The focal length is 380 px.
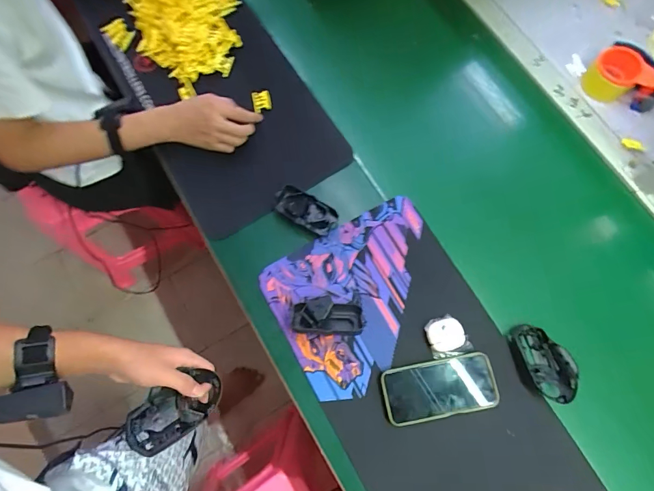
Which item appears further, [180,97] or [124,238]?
[124,238]

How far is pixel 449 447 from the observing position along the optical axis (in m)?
0.682

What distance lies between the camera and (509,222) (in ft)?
4.272

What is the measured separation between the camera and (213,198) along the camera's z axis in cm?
75.3

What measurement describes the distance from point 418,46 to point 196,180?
0.736m

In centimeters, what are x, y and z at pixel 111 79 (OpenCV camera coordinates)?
(-44.7, -34.3, 78.2)

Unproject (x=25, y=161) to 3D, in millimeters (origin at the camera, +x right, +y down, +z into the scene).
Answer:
(-498, -138, 623)

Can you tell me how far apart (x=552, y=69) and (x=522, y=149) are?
43.5 centimetres

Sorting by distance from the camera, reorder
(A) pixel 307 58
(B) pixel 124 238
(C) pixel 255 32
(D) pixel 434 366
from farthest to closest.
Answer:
(B) pixel 124 238, (A) pixel 307 58, (C) pixel 255 32, (D) pixel 434 366

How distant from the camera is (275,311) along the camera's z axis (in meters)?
0.609

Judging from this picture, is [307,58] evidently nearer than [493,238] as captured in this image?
Yes

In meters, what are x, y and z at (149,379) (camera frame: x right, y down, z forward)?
(-0.215, 0.162, 0.456)

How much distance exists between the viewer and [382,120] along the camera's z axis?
136.5 centimetres

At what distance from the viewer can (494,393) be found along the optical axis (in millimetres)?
563

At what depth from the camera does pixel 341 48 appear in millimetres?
1120

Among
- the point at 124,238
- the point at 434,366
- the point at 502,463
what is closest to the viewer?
the point at 434,366

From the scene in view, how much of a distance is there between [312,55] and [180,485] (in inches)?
45.43

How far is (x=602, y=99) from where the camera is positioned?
0.755 m

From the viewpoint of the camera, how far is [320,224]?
63.5 centimetres

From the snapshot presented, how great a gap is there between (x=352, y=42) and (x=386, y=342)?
2.884 ft

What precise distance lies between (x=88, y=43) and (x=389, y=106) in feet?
2.886

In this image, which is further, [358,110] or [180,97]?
[358,110]

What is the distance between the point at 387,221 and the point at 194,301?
952 mm
